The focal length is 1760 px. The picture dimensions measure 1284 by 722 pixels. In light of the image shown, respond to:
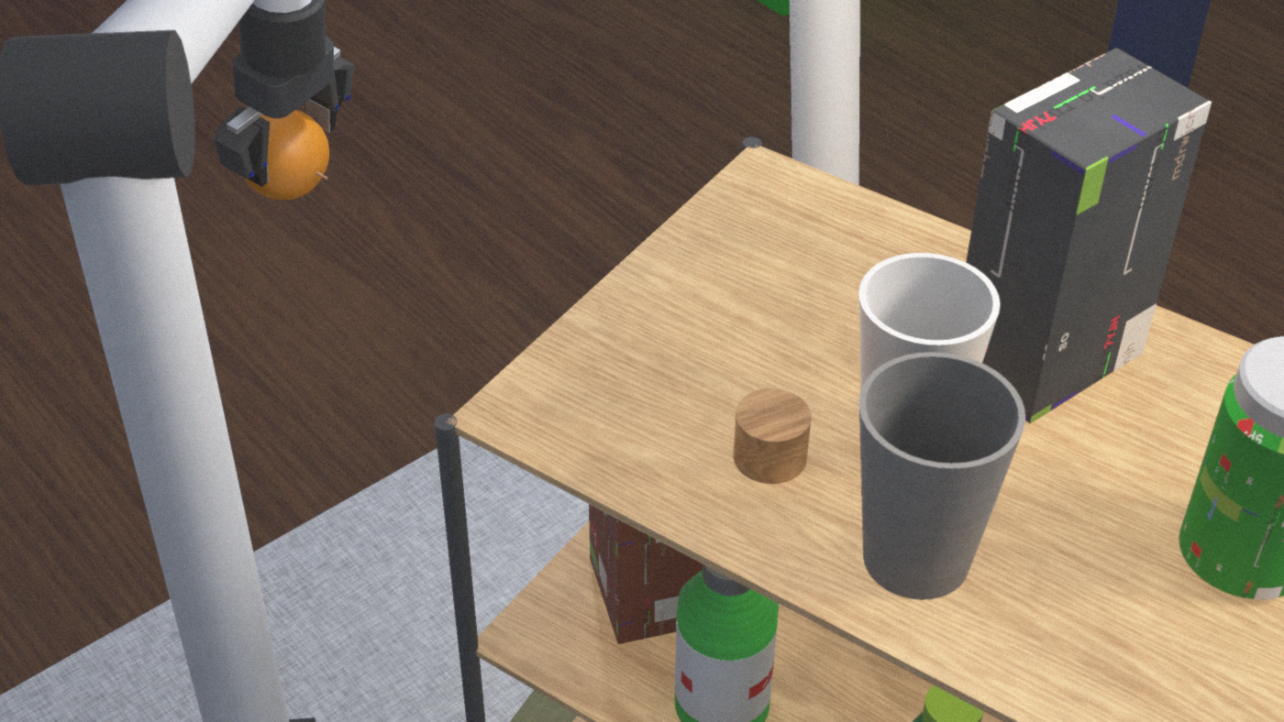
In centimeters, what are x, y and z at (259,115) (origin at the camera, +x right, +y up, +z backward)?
(-28.9, 18.5, -133.0)

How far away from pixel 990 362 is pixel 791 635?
23.4 centimetres

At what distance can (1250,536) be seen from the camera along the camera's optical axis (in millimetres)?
815

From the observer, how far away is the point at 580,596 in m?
1.094

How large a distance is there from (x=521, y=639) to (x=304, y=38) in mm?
490

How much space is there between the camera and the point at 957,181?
2.775 meters

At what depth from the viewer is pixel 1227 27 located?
3105 millimetres

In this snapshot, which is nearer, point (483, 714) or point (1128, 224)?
point (1128, 224)

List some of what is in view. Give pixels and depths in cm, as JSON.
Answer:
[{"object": "box", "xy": [1081, 221], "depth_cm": 84.5}, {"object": "cylinder", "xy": [771, 435], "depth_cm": 88.5}]

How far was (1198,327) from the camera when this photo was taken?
0.992m

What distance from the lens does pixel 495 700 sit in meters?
1.277

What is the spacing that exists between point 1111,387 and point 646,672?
0.320 meters

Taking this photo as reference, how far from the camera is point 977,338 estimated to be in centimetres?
83.4

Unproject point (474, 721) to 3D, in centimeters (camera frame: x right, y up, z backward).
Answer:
(-10.5, -22.7, -110.9)

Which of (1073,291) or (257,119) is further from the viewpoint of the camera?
(257,119)

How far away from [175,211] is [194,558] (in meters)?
0.211

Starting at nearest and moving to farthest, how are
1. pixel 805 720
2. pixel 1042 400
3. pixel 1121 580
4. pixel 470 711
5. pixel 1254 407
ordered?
pixel 1254 407, pixel 1121 580, pixel 1042 400, pixel 805 720, pixel 470 711

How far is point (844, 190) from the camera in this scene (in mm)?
1083
